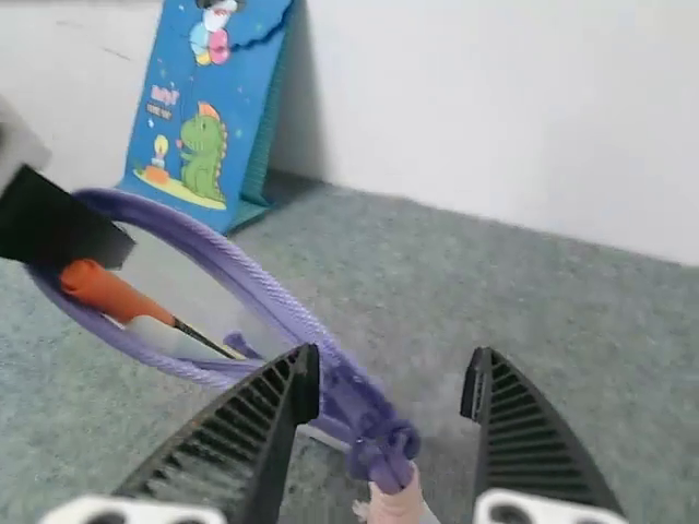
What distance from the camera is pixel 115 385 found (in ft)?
1.237

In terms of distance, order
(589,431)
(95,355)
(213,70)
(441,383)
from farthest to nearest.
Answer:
(213,70)
(95,355)
(441,383)
(589,431)

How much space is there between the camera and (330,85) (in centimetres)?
53.5

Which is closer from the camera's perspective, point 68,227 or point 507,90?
point 68,227

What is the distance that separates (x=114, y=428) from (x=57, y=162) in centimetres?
89.1

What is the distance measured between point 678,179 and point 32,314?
57.4cm

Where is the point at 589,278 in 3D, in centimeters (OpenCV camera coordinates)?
(19.5, 1.4, 42.3)

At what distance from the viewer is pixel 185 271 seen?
48.9cm

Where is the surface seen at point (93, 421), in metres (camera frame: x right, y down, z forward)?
(-0.190, 0.113, 0.352)

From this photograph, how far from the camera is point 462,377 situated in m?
0.352

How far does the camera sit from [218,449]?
92mm

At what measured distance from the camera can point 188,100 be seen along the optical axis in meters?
0.555

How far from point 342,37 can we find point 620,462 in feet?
1.431

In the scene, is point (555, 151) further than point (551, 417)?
Yes

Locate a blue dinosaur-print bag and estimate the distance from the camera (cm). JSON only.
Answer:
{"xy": [208, 109], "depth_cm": 54.1}

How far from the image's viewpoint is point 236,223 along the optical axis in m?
0.533

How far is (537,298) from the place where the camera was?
409 millimetres

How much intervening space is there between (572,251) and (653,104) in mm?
138
